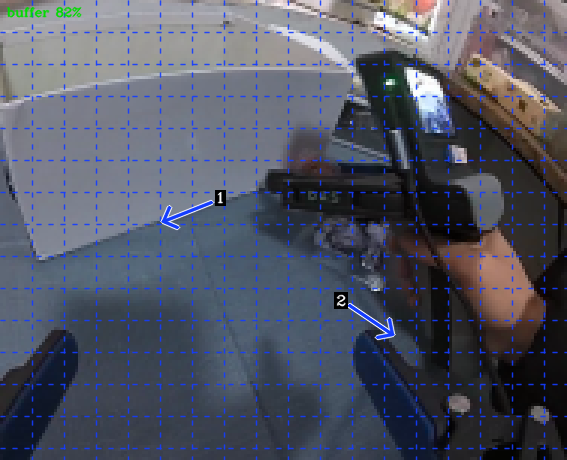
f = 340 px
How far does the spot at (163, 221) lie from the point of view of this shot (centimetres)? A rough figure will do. 25
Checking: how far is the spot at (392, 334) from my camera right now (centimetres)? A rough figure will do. 24
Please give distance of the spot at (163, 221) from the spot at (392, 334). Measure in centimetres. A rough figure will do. 20
